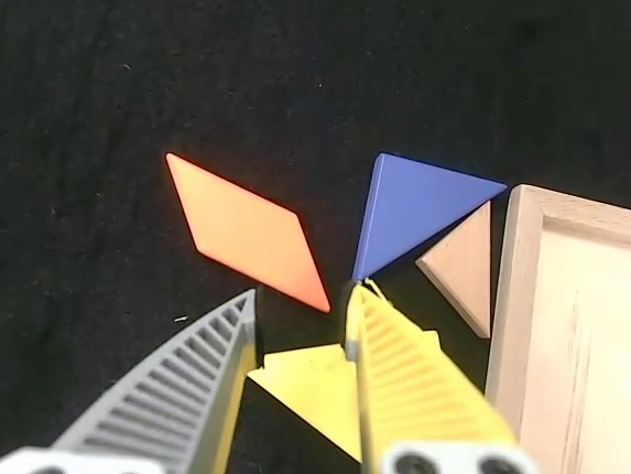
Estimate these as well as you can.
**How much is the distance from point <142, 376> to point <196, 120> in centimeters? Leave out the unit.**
10.6

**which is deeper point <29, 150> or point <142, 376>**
point <29, 150>

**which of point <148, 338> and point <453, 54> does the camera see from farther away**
point <453, 54>

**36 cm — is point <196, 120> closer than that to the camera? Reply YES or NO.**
YES

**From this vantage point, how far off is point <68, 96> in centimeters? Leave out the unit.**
17.1

